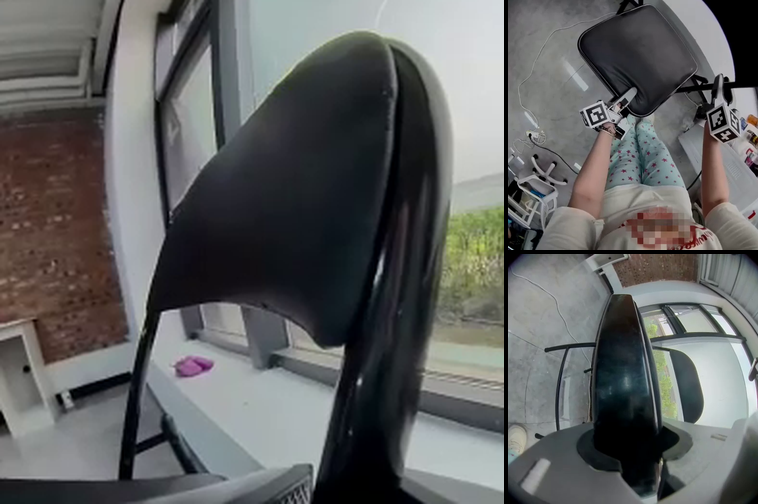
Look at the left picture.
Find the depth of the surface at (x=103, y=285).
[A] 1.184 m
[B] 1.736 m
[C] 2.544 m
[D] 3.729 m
C
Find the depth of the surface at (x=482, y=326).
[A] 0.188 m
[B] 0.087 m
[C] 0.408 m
C
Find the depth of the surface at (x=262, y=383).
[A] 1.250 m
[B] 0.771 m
B
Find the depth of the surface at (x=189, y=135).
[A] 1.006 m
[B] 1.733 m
B
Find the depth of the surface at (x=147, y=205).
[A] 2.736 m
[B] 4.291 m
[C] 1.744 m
C
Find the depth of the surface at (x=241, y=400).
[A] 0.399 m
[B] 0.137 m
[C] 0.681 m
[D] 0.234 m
C
